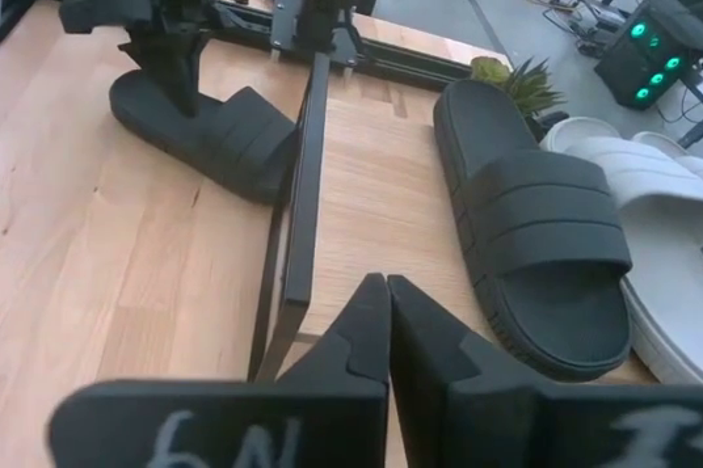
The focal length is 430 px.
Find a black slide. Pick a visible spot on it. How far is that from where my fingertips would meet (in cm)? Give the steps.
Where the fingertips would meet: pixel (386, 303), depth ≈ 10.9 cm
Black slide: pixel (543, 240), depth ≈ 22.4 cm
Ahead = object depth − fingertip depth = 22.4 − 10.9 = 11.5 cm
Right of the fingertips ≈ 9.5 cm
Down from the fingertips ≈ -1.3 cm
Straight-line distance = √(ahead² + right² + down²) = √(11.5² + 9.5² + (-1.3)²) = 15.0 cm
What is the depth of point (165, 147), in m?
0.42
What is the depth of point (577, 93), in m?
2.98
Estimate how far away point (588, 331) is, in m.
0.23
